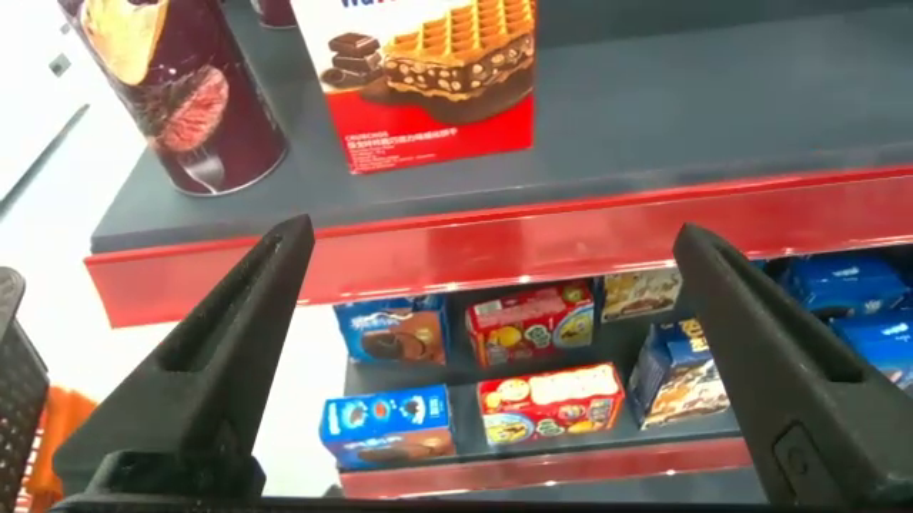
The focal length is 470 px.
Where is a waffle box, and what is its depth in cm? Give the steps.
Position in the image: (422, 61)
Edges: (320, 86), (532, 86)
Span in pixels = 532 - 320 = 212 px
Physical span ≈ 9.1 cm
Distance from the camera = focal length * physical span / span in pixels = 470 * 9.1 / 212 = 20.2 cm
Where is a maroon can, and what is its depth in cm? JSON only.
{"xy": [160, 42], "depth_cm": 17.9}
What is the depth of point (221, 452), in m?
0.079
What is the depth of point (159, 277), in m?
0.224
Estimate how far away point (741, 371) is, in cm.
9.5
